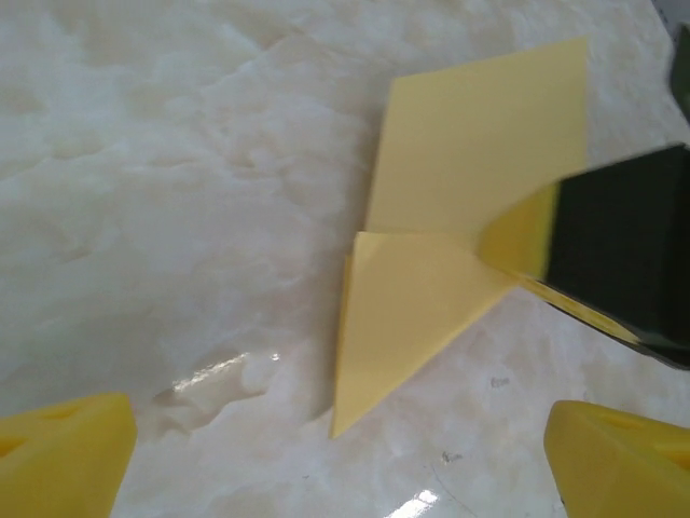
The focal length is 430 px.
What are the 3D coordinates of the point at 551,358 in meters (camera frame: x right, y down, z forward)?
(0.135, 0.061, 0.268)

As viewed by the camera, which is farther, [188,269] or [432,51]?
[432,51]

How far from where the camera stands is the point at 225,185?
0.679ft

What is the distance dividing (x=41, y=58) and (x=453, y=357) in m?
0.248

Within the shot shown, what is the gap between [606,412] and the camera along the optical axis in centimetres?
8.3

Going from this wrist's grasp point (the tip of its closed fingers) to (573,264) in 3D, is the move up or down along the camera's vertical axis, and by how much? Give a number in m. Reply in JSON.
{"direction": "up", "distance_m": 0.034}

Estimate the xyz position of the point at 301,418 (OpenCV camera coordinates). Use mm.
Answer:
(-17, 71, 193)

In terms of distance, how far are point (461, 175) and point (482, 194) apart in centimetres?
1.4

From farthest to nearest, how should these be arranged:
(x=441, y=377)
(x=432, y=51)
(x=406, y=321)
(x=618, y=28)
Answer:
(x=618, y=28), (x=432, y=51), (x=441, y=377), (x=406, y=321)

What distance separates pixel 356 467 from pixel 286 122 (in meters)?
0.179

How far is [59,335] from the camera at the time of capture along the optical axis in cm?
16.3

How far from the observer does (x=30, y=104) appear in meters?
0.179

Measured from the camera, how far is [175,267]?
0.187 m

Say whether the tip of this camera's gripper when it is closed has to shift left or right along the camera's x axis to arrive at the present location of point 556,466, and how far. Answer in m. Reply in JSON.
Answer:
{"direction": "right", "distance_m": 0.046}

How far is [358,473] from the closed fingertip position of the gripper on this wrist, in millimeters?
122

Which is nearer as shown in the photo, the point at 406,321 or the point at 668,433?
the point at 668,433

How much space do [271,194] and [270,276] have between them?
43mm

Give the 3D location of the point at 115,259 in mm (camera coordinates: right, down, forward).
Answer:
(-94, -1, 178)

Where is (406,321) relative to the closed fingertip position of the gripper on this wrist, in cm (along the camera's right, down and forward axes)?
(2.7, -1.1, 7.8)

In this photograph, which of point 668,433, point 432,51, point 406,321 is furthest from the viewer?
point 432,51

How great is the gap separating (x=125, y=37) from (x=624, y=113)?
0.414 metres

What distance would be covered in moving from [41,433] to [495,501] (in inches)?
8.88

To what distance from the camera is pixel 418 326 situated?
0.560 ft

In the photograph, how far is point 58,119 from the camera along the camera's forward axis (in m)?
0.182

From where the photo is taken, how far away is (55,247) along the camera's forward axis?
0.170 meters

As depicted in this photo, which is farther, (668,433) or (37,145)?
(37,145)

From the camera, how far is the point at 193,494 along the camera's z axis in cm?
16.8
